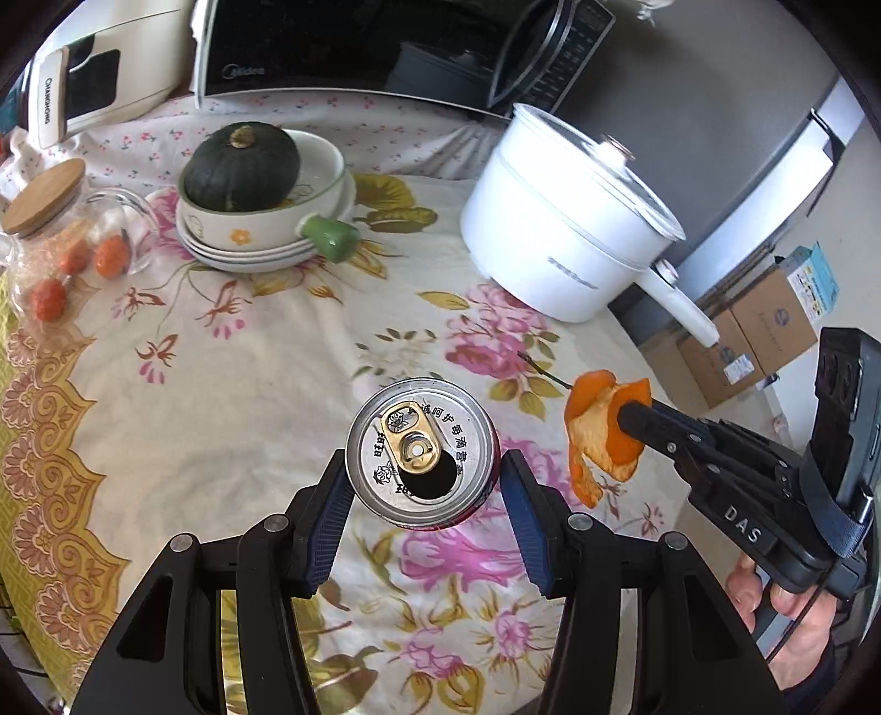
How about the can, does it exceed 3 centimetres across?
yes
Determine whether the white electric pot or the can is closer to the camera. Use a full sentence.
Between the white electric pot and the can, the one that comes first in depth is the can.
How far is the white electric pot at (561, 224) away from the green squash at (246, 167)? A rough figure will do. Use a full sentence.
A string stretched from the white electric pot at (561, 224) to the green squash at (246, 167) would measure 26 centimetres.
